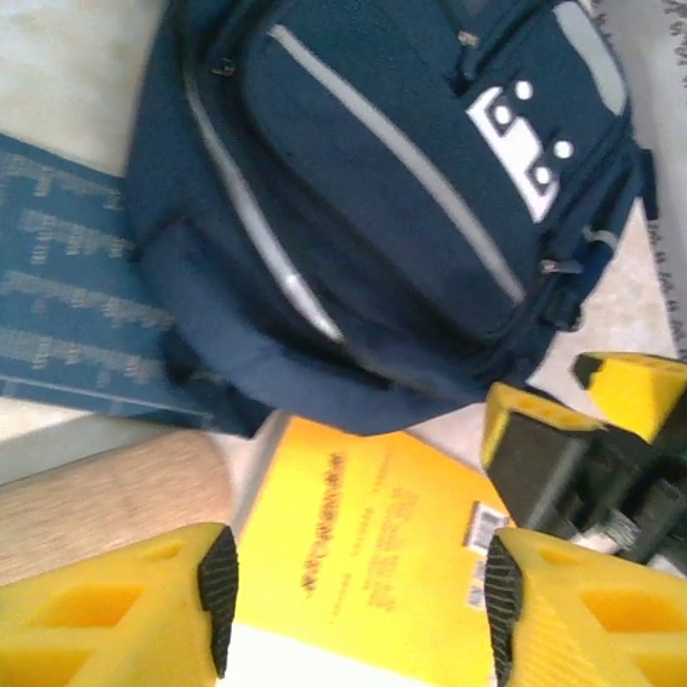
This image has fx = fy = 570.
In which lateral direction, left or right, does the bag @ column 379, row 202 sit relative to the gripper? right
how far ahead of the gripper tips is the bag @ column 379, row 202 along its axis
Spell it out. twenty-five centimetres
